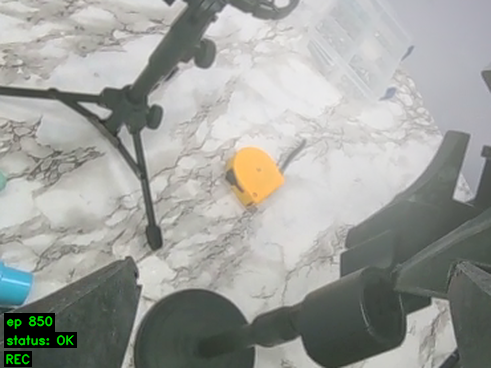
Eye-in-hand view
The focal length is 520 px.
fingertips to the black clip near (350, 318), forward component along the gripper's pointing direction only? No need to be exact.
39 mm
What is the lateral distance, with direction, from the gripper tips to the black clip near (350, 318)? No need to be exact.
right by 24 mm
